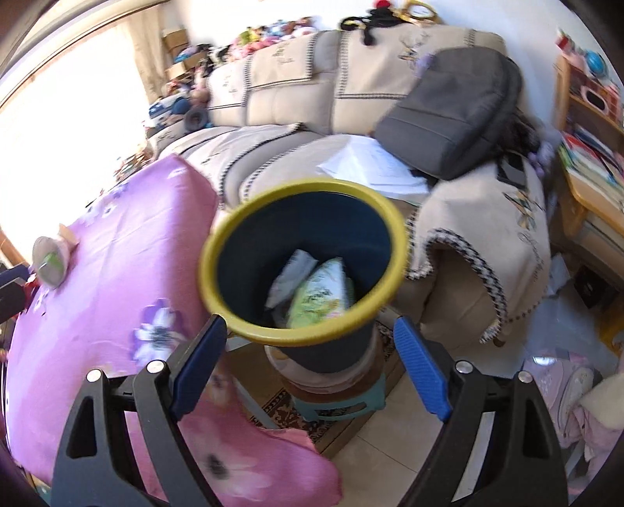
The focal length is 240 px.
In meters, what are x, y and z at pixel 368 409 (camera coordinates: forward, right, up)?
(0.595, 0.176, -0.461)

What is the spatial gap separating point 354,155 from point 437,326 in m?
0.523

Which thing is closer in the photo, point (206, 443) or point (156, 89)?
point (206, 443)

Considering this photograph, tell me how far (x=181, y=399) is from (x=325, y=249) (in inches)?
13.70

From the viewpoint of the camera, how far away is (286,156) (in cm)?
84.0

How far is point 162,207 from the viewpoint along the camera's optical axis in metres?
0.290

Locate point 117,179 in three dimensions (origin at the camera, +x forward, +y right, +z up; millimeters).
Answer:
(1884, -2093, 821)

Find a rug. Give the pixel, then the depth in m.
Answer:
[280,405], 0.715 m

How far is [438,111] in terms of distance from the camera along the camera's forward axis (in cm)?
42.6

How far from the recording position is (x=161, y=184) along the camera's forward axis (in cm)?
35.1

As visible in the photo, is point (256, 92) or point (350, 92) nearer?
point (350, 92)

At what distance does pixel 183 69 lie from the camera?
159.5 centimetres

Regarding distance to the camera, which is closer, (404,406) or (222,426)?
(222,426)

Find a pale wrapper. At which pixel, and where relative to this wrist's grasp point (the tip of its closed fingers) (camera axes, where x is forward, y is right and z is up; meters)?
(292, 268), offset (0.257, -0.029, 0.014)

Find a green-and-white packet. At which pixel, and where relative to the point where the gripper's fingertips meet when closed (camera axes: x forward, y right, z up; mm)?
(320,296), offset (199, 13, -21)

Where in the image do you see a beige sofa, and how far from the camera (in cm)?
(288, 97), 112.8 cm

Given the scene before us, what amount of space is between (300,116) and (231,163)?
482 millimetres

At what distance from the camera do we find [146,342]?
148mm

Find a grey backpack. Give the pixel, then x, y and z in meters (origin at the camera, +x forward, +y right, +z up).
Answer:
(452, 113), at (0.396, 0.318, 0.317)

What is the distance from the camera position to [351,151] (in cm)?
59.4

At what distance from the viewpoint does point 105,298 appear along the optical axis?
0.192 meters

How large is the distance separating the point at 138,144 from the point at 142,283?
3.015 meters
